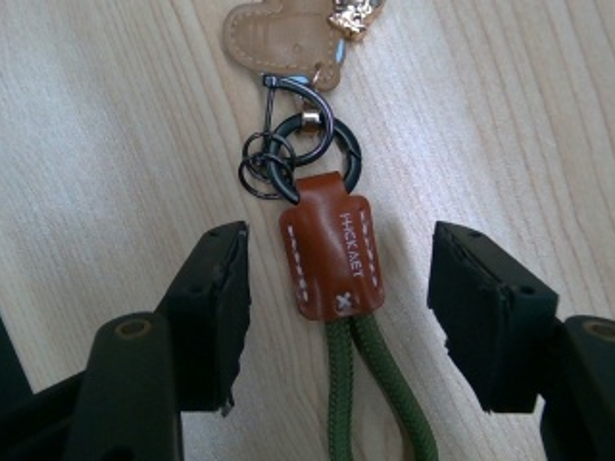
How far off is the tan charm seen at (289,39) from whoever took this picture (centimeters)? roughly 11.8cm
What distance is point (202,66) from the camera at (centimeters)? roughly 12.2cm
Distance of point (273,321) from the lens (centimeters)? roughly 12.7cm
